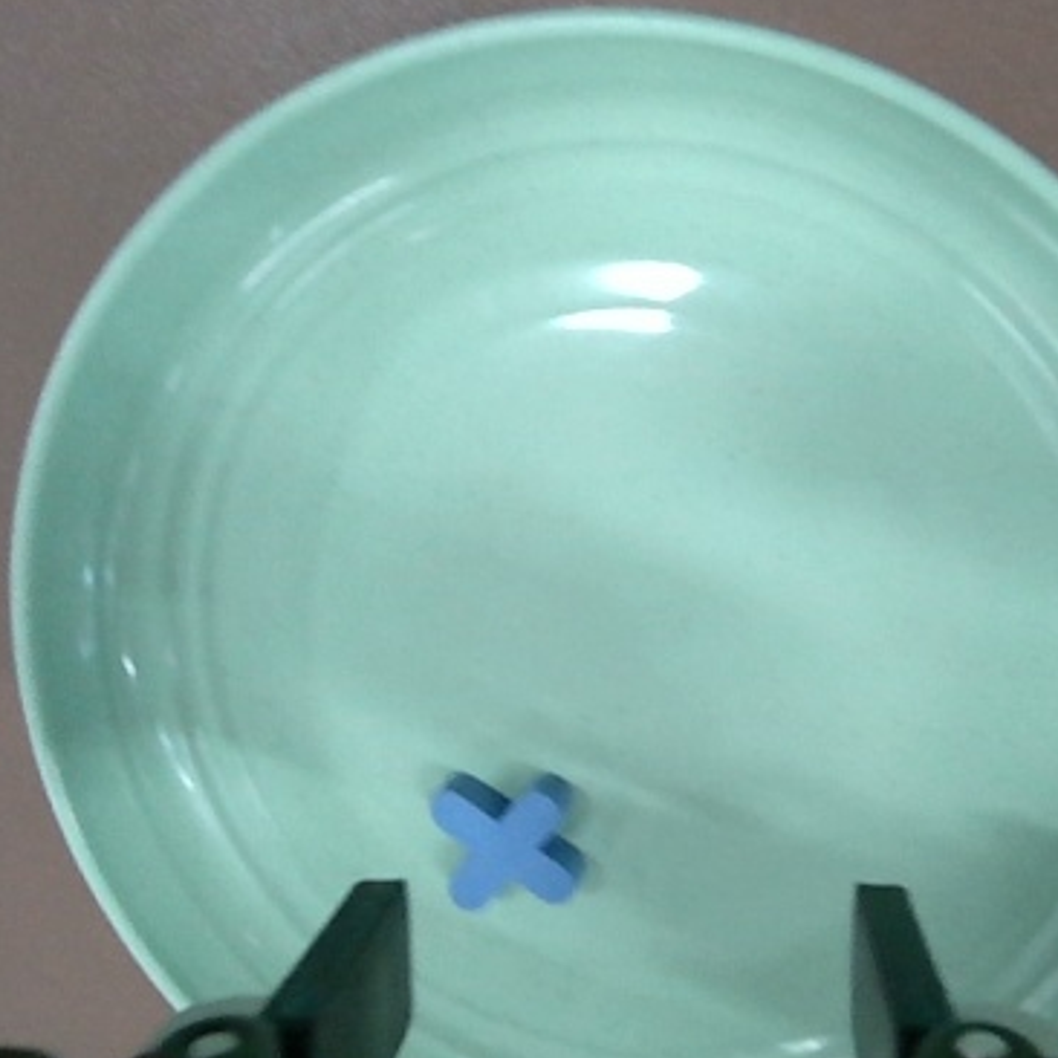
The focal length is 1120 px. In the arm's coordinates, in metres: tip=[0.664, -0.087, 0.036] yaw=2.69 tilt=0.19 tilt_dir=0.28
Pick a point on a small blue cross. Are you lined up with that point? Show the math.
Small blue cross: at (513, 839)
Going straight down, the gripper lands at: (668, 857)
Offset right in the picture ≈ -0.026 m
Offset up in the picture ≈ 0.005 m
Picture right, in the arm's axes = (cos(yaw), sin(yaw)) = (cos(2.69), sin(2.69)) = (-0.900, 0.436)
Picture up, in the arm's axes = (-sin(yaw), cos(yaw)) = (-0.436, -0.900)
Move = offset right · picture right + offset up · picture up = -0.026 · (-0.900, 0.436) + 0.005 · (-0.436, -0.900) = (0.021, -0.016) m
New position = tip + move = (0.664, -0.087) + (0.021, -0.016) = (0.685, -0.103) m
Distance to move = √(0.021² + (-0.016)²) = 0.026 m
Lined up (within 0.02 m)? 0.026 ≥ 0.02, so no
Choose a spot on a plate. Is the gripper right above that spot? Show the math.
Plate: at (1033, 481)
Going straight down, the gripper lands at: (668, 857)
Offset right in the picture ≈ 0.059 m
Offset up in the picture ≈ 0.069 m
Picture right, in the arm's axes = (cos(yaw), sin(yaw)) = (cos(2.69), sin(2.69)) = (-0.900, 0.436)
Picture up, in the arm's axes = (-sin(yaw), cos(yaw)) = (-0.436, -0.900)
Move = offset right · picture right + offset up · picture up = 0.059 · (-0.900, 0.436) + 0.069 · (-0.436, -0.900) = (-0.083, -0.036) m
New position = tip + move = (0.664, -0.087) + (-0.083, -0.036) = (0.581, -0.123) m
Distance to move = √((-0.083)² + (-0.036)²) = 0.090 m
Lined up (within 0.02 m)? 0.090 ≥ 0.02, so no
